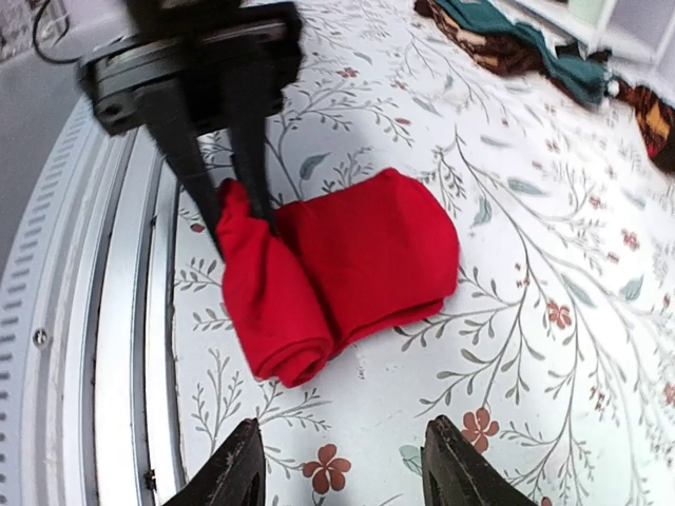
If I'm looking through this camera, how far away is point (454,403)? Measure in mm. Depth: 134 mm.
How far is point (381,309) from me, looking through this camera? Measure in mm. It's roughly 144 mm from the lens.
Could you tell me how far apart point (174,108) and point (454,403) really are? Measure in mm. It comes to 159 mm.
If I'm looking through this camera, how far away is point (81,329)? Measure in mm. Looks like 147 mm.
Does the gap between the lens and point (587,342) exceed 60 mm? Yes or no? Yes
